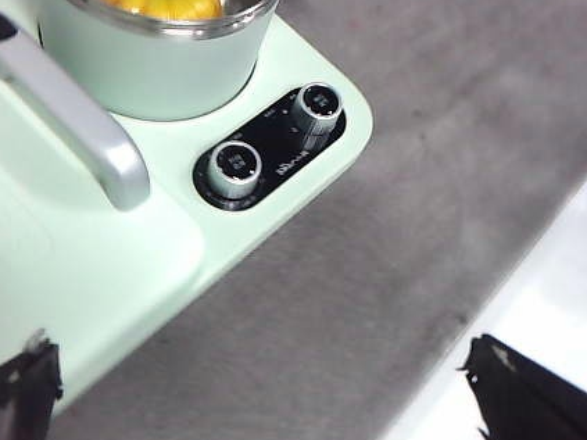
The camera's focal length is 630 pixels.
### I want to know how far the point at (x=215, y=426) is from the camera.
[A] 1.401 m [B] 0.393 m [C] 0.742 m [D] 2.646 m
[B] 0.393 m

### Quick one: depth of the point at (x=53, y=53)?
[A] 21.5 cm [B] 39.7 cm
[B] 39.7 cm

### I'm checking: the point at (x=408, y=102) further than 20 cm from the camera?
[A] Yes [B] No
[A] Yes

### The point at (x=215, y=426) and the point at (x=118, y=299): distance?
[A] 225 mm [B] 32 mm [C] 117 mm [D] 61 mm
[C] 117 mm

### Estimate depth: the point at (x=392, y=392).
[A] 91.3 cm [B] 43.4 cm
[B] 43.4 cm

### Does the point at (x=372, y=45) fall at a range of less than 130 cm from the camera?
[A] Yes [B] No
[A] Yes

